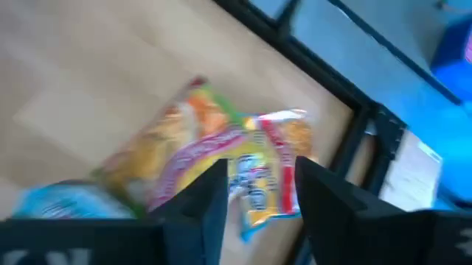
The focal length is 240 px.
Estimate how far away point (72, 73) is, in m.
0.246
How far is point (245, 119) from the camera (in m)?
0.243
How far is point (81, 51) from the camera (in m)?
0.253
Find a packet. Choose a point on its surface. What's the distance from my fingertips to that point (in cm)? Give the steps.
Where the fingertips would meet: at (258, 173), depth ≈ 10.9 cm
Packet: at (279, 129), depth ≈ 26.4 cm
Forward = object depth - fingertip depth = 26.4 - 10.9 = 15.5 cm
Right of the fingertips ≈ 3.7 cm
Down from the fingertips ≈ -2.2 cm
Straight-line distance = sqrt(forward^2 + right^2 + down^2) = sqrt(15.5^2 + 3.7^2 + (-2.2)^2) = 16.1 cm
